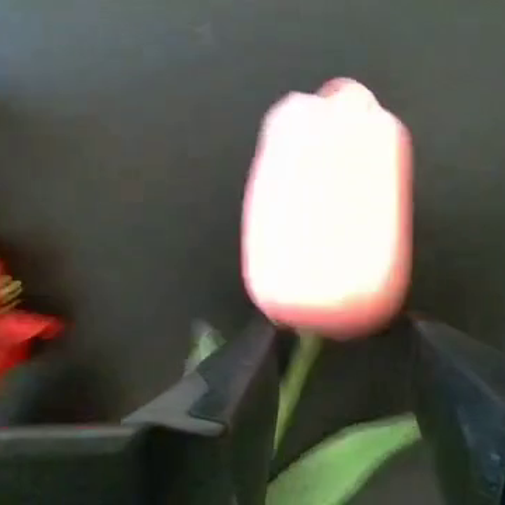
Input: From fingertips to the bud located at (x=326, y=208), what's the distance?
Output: The bud located at (x=326, y=208) lies roughly 34 millimeters from the fingertips.
